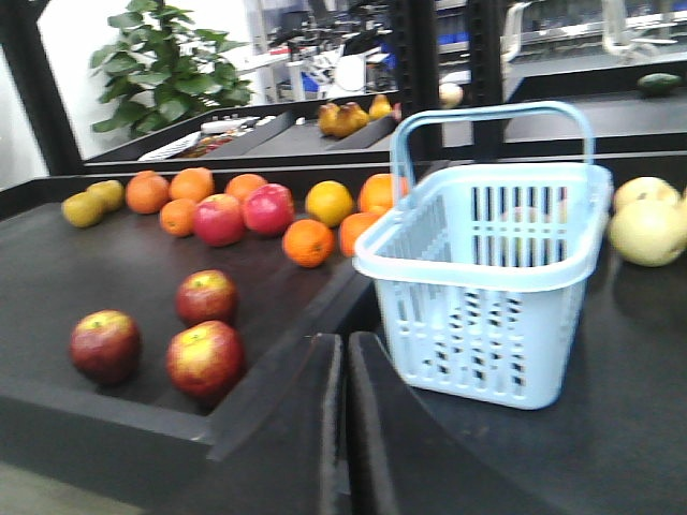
Query: How far is the point at (535, 146) from where the picture was taken?
Result: Approx. 1.001 metres
Query: Find the depth of the point at (233, 137).
Result: Approx. 1.785 metres
Query: Find the distance between the point at (59, 208) and the camera.
Result: Approx. 1.417 metres
Query: how far past the point at (682, 479) is the point at (375, 101), depth-wise
Result: Approx. 1.429 metres
Query: which one is more distant the point at (499, 192) or the point at (32, 241)
Result: The point at (32, 241)
